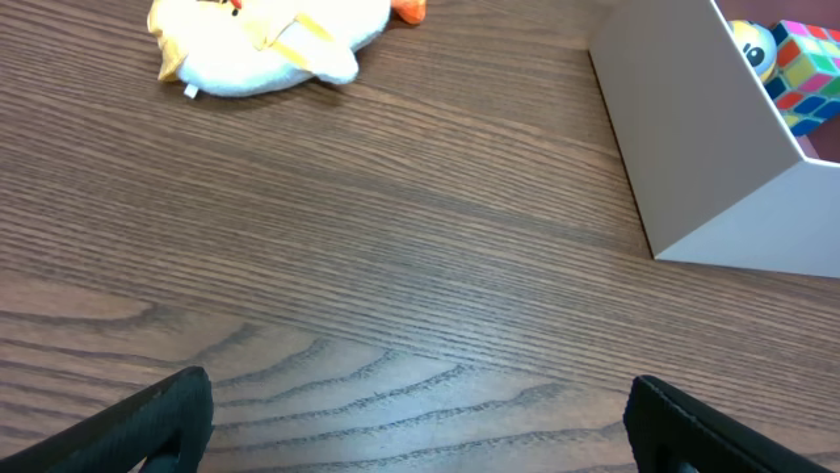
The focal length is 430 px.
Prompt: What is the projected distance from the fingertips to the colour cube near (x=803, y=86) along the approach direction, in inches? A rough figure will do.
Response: About 10 inches.

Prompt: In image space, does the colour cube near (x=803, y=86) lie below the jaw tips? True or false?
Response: False.

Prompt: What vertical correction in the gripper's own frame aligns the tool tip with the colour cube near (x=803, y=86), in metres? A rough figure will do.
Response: Up: 0.04 metres.

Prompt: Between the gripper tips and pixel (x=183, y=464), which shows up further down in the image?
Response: Pixel (x=183, y=464).

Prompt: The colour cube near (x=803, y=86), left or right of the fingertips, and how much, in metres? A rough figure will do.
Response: Right: 0.27 metres.

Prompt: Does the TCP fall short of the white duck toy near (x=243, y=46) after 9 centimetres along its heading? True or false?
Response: True.

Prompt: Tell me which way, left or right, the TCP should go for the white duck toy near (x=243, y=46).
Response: Left.

